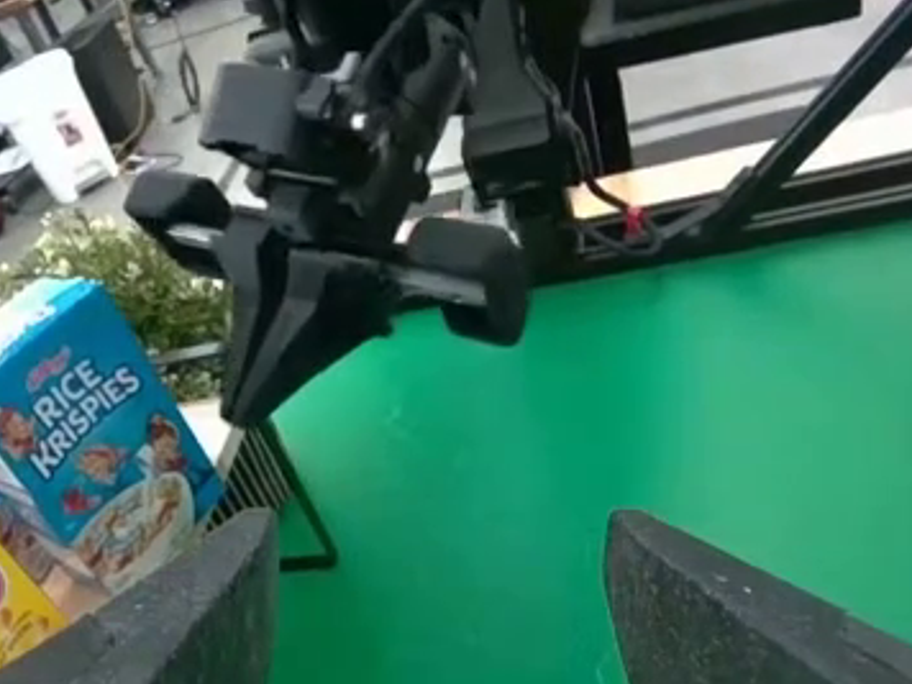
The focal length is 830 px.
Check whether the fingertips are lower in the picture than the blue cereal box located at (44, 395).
Yes.
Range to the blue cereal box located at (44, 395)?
From where the picture was taken, the blue cereal box located at (44, 395) is about 0.312 m away.
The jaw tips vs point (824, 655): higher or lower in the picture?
The jaw tips are higher in the picture.
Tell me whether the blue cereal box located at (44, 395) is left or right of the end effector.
Relative to my fingers, the blue cereal box located at (44, 395) is on my left.
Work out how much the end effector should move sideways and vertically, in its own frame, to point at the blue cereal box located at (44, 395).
The in-plane displacement from the gripper axis to the blue cereal box located at (44, 395) amounts to 0.133 m left and 0.049 m down.
